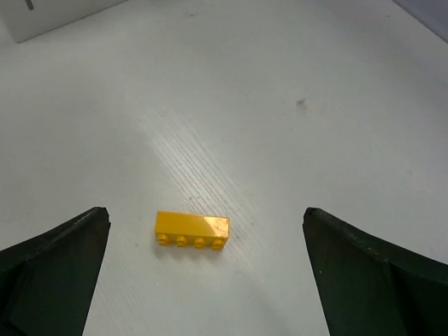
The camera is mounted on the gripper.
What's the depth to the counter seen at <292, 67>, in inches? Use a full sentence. The counter seen at <292, 67> has a depth from the camera of 16.9 in.
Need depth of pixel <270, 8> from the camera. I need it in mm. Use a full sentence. From the viewpoint of this photo, pixel <270, 8> is 476 mm away.
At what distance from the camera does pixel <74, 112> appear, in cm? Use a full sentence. From the viewpoint of this photo, pixel <74, 112> is 35.8 cm away.
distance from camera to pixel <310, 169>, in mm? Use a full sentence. Pixel <310, 169> lies at roughly 365 mm from the camera.
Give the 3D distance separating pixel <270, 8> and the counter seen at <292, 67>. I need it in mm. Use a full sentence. The straight-line distance between pixel <270, 8> and the counter seen at <292, 67> is 110 mm.
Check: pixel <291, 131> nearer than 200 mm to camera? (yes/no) no
